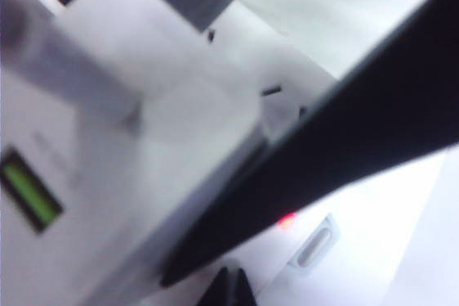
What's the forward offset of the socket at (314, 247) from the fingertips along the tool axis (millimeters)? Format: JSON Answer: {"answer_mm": 21}
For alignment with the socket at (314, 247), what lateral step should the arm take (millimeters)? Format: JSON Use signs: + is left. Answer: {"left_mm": -24}
